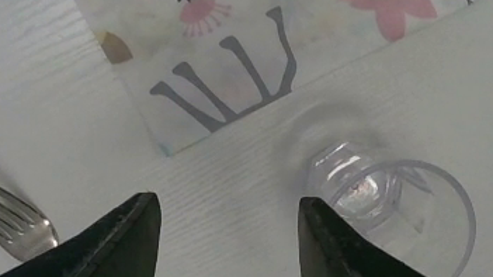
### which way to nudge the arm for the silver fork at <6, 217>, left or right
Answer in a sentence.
With the gripper as reference, the silver fork at <6, 217> sits to the left.

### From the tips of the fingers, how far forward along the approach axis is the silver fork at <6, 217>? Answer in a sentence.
Along the tool axis, the silver fork at <6, 217> sits beyond the tool tip by 6.0 cm.

